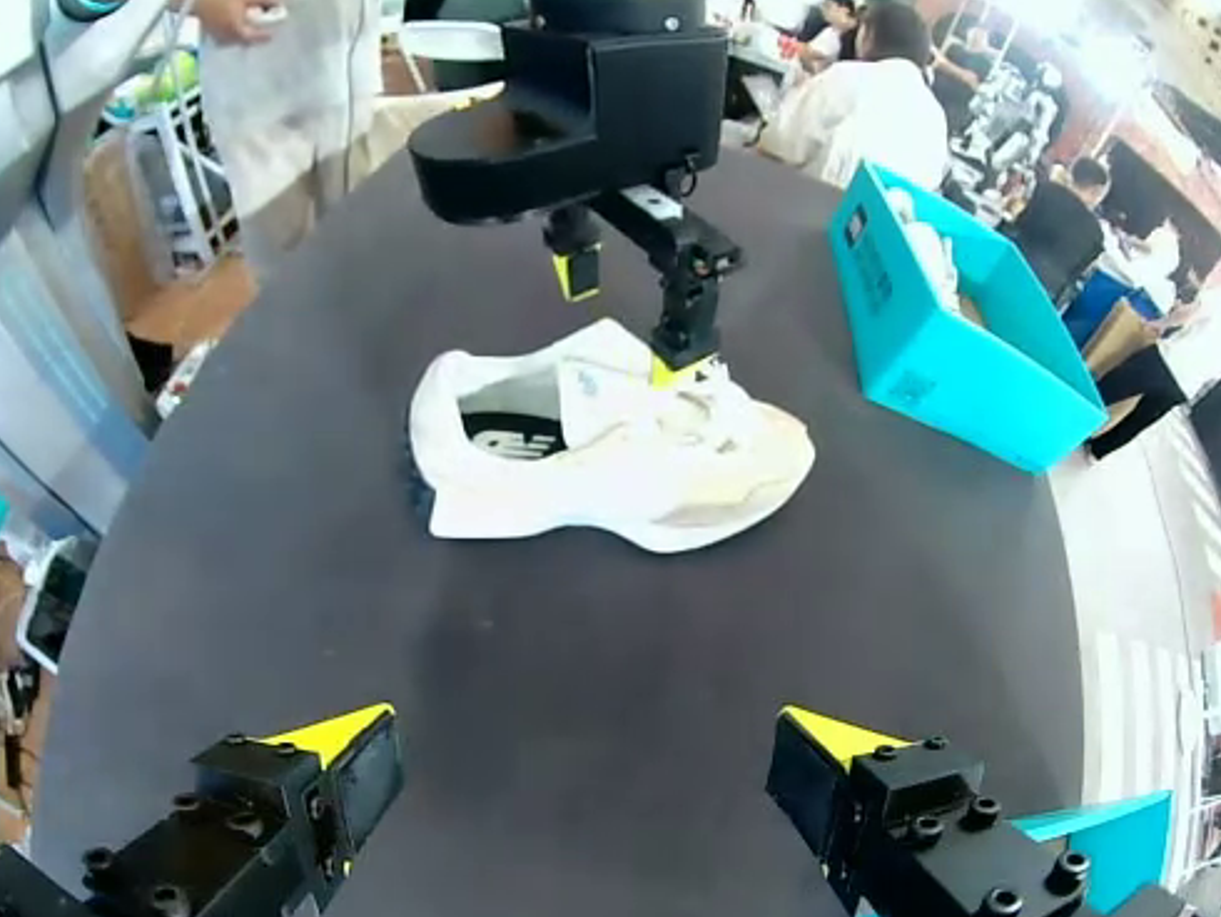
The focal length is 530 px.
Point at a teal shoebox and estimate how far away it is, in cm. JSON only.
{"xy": [1010, 387], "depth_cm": 39.2}
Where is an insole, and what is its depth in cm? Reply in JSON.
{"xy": [517, 437], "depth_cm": 34.5}
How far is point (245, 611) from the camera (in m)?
0.306
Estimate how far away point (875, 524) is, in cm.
41.0
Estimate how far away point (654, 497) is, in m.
0.323
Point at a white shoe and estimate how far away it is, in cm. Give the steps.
Pixel: (698, 449)
Edges: (605, 528), (619, 324)
Size in pixels = √((619 − 605)² + (528 − 324)²) = 204 px
True size ≈ 13.0 cm
Depth = focal length × true size ÷ size in pixels = 530 × 13.0 ÷ 204 = 33.8 cm
